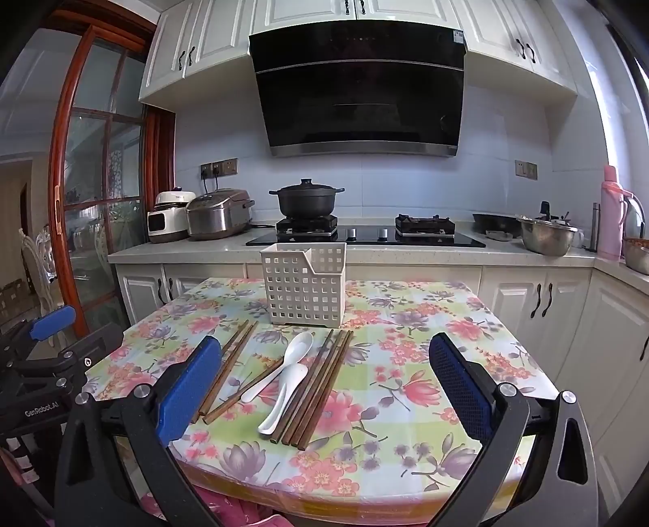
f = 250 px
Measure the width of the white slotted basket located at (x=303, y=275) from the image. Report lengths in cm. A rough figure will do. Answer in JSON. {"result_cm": 15}
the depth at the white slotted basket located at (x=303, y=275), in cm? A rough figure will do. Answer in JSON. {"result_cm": 44}
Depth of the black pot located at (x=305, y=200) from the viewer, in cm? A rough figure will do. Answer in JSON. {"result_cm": 89}
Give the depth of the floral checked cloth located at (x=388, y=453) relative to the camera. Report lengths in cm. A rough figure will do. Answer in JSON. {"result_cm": 20}
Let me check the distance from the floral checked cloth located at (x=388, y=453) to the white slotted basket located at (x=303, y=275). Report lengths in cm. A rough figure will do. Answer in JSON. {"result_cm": 32}
